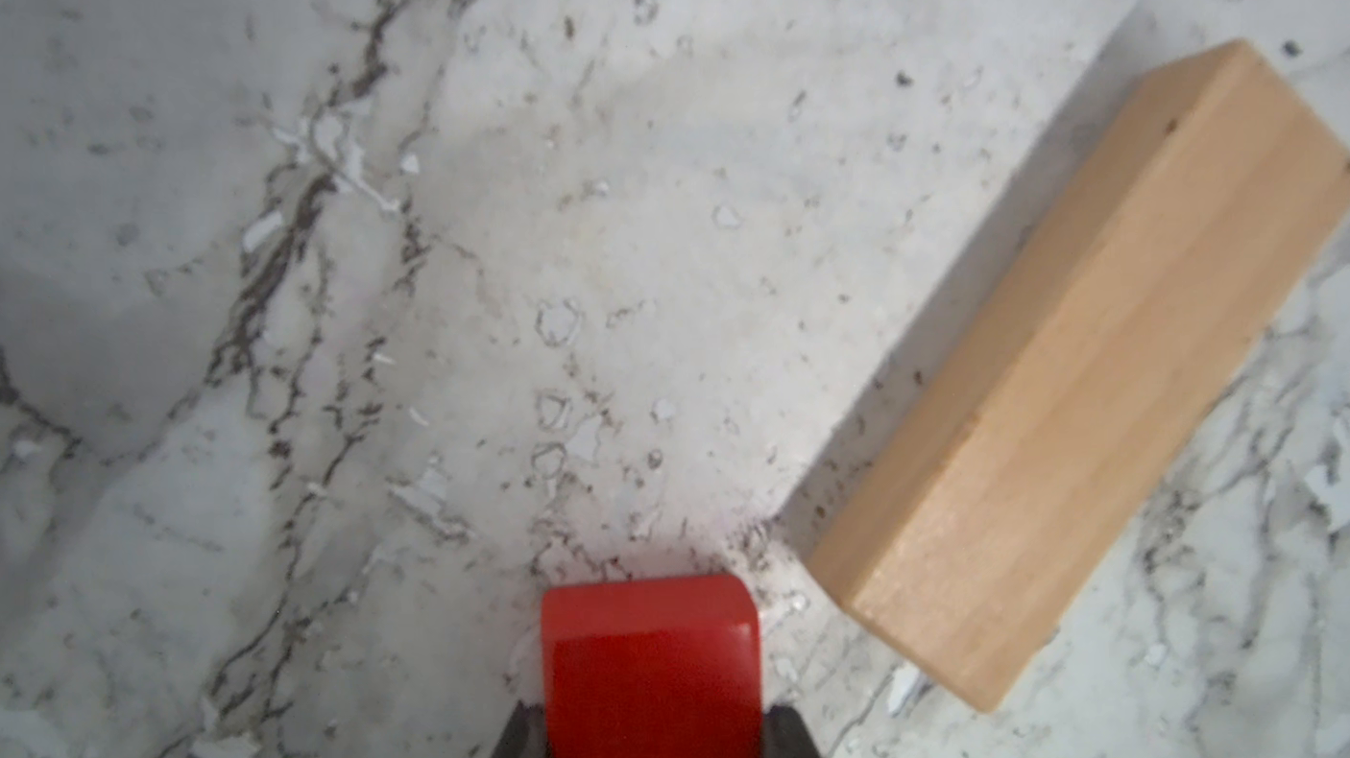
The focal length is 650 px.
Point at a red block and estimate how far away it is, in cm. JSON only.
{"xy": [650, 681], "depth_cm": 8.5}
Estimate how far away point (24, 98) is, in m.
0.082
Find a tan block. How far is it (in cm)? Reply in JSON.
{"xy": [1106, 379], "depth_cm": 8.9}
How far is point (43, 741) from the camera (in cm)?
9.2
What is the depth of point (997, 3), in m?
0.097
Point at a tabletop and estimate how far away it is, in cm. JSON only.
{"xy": [108, 230], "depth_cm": 8.5}
